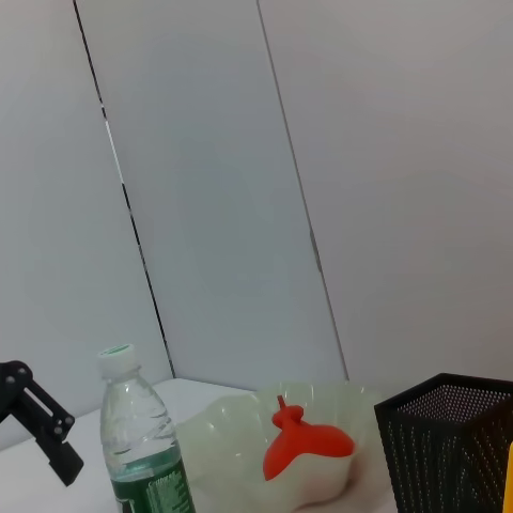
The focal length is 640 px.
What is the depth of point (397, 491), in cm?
45.0
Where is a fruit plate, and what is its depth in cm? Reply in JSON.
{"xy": [224, 440], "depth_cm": 66.8}
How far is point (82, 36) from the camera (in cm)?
104.0
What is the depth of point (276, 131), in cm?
73.0
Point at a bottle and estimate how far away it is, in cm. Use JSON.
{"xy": [141, 448], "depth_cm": 50.3}
